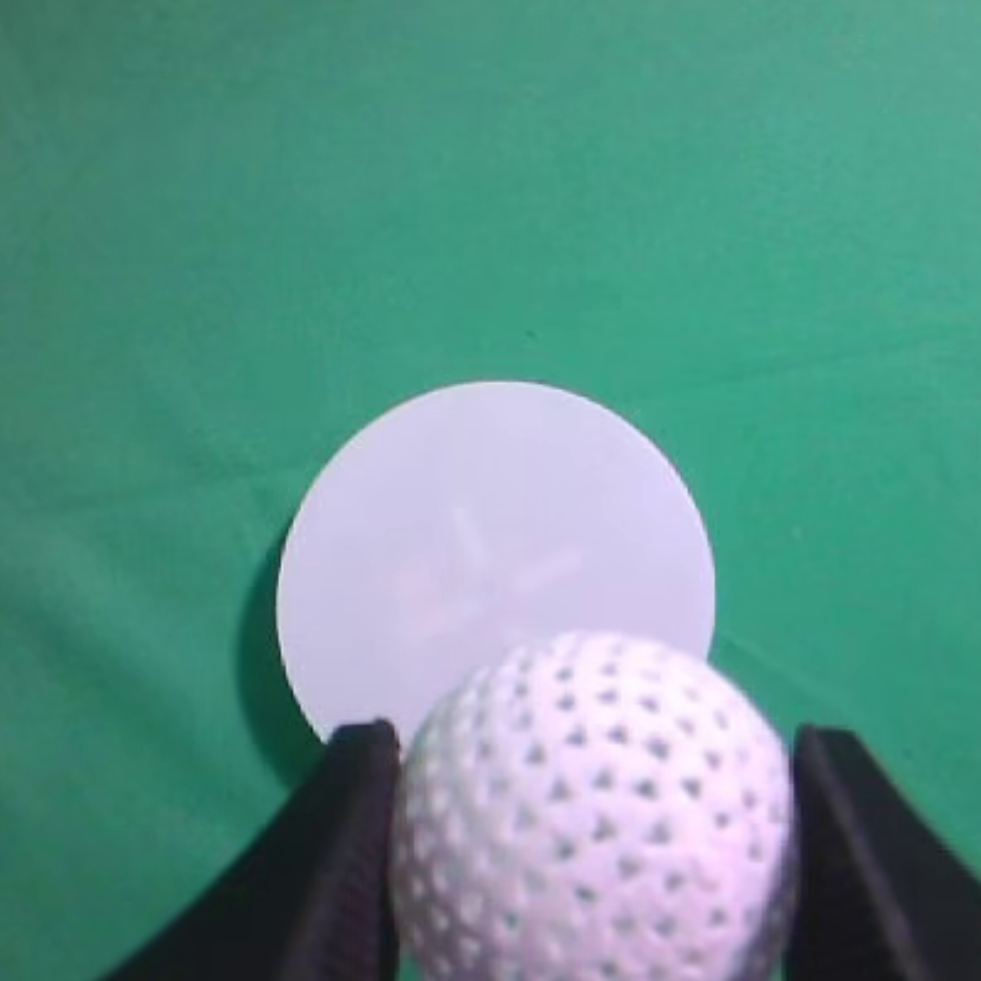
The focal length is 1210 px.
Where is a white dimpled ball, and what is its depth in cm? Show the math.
Position in the image: (595, 824)
Endpoints: (393, 852), (794, 852)
Apparent span = 794 - 393 = 401 px
Actual span: about 3.5 cm
Depth = focal length * actual span / apparent span = 1210 * 3.5 / 401 = 10.6 cm
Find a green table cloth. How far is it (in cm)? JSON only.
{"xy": [967, 262], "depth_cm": 32.6}
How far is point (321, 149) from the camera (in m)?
0.38
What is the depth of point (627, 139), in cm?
35.7
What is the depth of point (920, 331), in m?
0.33
